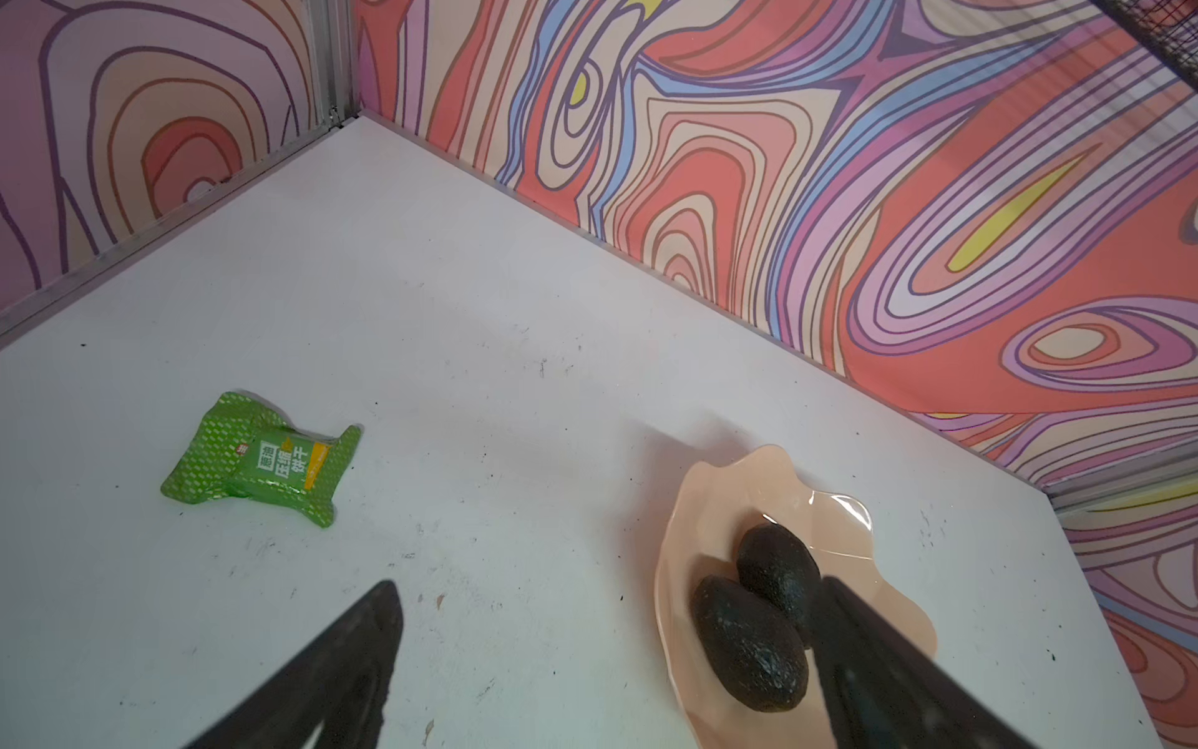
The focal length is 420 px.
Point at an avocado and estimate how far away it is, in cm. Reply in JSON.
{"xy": [750, 641], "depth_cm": 29.1}
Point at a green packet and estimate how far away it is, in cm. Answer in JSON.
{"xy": [247, 459], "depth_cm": 26.2}
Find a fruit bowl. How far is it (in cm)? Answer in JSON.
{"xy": [725, 497], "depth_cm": 36.9}
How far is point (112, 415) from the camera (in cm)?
26.2
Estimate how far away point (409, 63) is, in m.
0.491
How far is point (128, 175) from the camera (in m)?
0.348
